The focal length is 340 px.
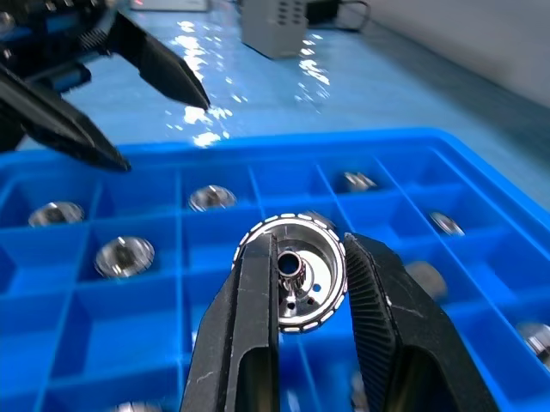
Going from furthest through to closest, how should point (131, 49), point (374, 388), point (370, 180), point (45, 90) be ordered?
1. point (370, 180)
2. point (131, 49)
3. point (45, 90)
4. point (374, 388)

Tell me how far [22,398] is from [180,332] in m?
0.065

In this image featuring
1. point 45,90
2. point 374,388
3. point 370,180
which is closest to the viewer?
point 374,388

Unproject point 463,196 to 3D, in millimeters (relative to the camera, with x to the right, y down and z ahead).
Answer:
(146, -8, 255)

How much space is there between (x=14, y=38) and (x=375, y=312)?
18.9 centimetres

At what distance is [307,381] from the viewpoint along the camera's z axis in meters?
0.143

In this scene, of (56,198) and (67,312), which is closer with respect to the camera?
(67,312)

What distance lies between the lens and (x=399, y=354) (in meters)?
0.061

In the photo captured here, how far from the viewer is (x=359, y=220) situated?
0.248 meters

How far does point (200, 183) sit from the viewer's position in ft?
0.826

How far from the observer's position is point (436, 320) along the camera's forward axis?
2.56 inches

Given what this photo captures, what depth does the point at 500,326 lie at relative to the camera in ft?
0.564

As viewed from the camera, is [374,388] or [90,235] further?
[90,235]

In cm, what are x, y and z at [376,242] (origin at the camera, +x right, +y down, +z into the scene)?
(2.8, 0.9, 8.9)

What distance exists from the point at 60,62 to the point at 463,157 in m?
0.278

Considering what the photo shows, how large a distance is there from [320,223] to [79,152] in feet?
0.389

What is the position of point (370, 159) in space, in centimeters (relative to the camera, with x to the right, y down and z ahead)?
(8.4, -4.0, 28.6)

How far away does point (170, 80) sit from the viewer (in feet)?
0.673

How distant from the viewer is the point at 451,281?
20.3 cm

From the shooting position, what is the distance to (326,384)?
0.533 ft

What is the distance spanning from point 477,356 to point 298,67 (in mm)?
502

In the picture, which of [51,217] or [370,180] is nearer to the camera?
[51,217]

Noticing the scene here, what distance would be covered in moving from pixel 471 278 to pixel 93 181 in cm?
25.0
